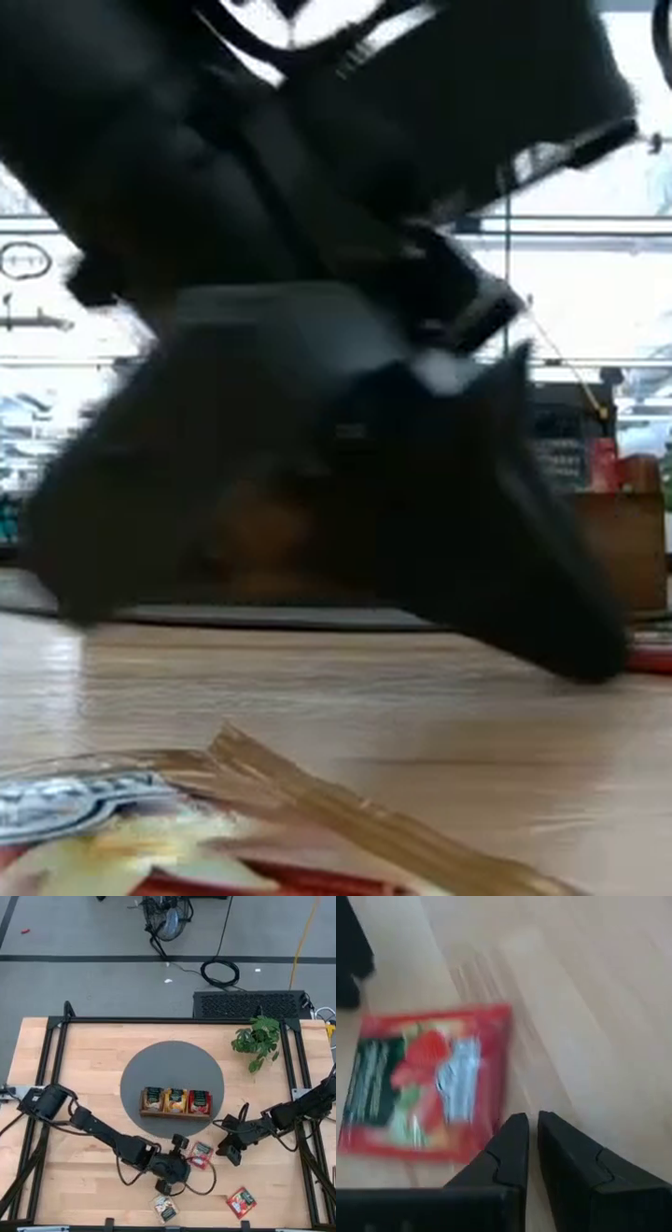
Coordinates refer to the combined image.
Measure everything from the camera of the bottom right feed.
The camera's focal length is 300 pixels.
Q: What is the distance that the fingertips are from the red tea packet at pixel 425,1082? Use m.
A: 0.041 m
